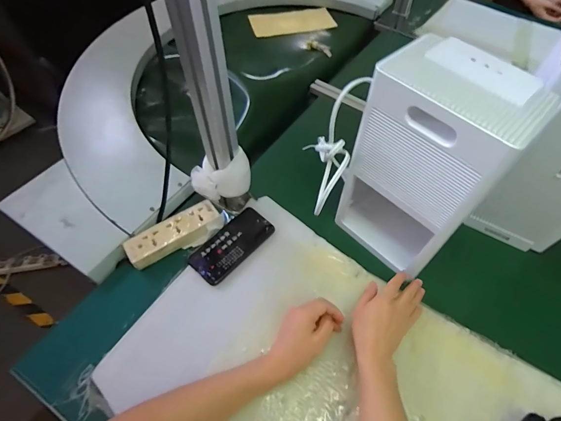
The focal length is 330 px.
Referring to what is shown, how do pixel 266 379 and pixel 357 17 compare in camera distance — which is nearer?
pixel 266 379

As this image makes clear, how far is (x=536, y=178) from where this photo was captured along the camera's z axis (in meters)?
0.509

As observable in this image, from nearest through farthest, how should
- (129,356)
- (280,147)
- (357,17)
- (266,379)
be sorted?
(266,379)
(129,356)
(280,147)
(357,17)

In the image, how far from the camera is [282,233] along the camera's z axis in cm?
63.7

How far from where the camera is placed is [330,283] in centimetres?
60.0

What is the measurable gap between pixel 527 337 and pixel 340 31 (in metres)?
1.122

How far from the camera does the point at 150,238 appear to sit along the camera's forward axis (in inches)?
24.75

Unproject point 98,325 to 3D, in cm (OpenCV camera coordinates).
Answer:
(-29.8, 19.0, 57.7)

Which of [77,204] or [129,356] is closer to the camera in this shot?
[129,356]

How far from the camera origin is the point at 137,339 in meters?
0.553

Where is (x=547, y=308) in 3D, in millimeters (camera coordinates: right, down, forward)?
(766, 281, 892)

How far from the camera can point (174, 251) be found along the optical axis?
2.069 feet

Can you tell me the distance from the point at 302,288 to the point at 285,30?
2.851 ft

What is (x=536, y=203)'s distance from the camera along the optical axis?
0.545 m

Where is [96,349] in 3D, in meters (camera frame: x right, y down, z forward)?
(-0.290, 0.222, 0.559)

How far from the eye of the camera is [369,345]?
0.465 metres

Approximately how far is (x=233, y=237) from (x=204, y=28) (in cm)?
35.6

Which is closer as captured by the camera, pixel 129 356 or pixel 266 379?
pixel 266 379

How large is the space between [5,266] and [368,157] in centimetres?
166.7

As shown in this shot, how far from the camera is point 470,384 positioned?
1.618 feet

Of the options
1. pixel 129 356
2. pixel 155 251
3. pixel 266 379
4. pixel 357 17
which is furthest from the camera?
pixel 357 17

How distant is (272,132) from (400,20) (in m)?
0.636

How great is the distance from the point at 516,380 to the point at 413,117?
44.1 centimetres
